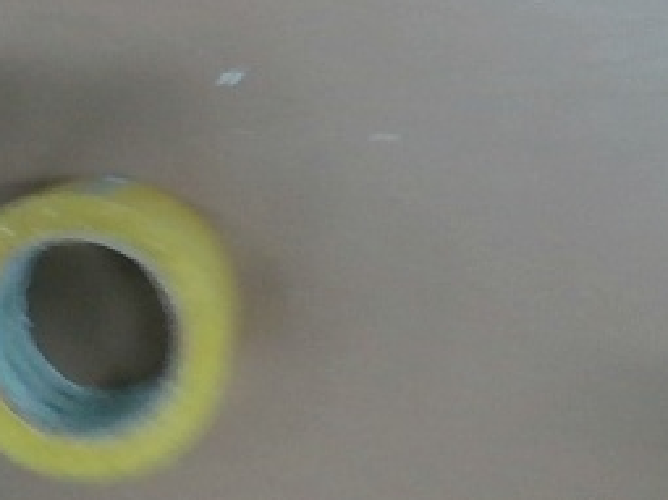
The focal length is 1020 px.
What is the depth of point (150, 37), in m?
0.404
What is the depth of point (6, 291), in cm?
39.0
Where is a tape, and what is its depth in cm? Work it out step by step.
Pixel: (72, 430)
Edge pixels: (86, 181), (86, 480)
Size in the image = 480 - 181 = 299 px
Real size ≈ 11.5 cm
Depth = focal length × real size / size in the image = 1020 × 11.5 / 299 = 39.2 cm
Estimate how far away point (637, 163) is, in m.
0.404
